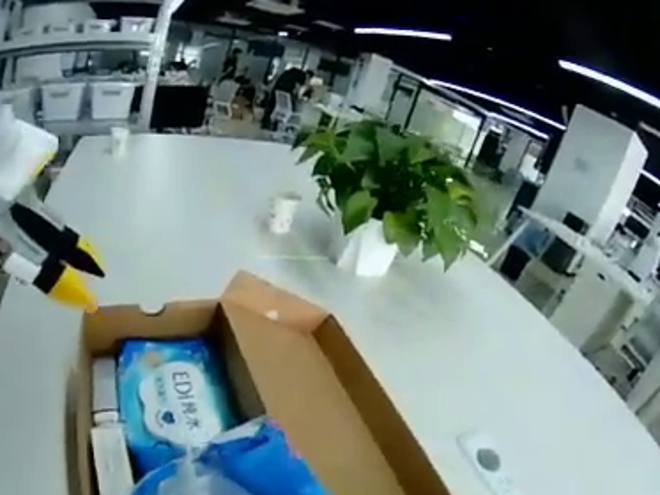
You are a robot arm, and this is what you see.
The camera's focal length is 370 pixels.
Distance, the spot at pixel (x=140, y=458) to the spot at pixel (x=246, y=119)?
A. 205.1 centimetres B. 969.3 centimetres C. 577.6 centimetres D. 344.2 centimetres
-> C. 577.6 centimetres
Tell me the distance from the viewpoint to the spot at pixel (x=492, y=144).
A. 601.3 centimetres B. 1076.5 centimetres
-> A. 601.3 centimetres
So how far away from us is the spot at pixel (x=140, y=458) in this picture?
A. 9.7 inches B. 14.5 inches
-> A. 9.7 inches
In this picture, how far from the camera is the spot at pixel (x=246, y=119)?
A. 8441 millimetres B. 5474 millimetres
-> B. 5474 millimetres
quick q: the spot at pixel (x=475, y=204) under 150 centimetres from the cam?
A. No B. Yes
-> B. Yes
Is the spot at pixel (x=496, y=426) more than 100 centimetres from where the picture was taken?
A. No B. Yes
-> A. No
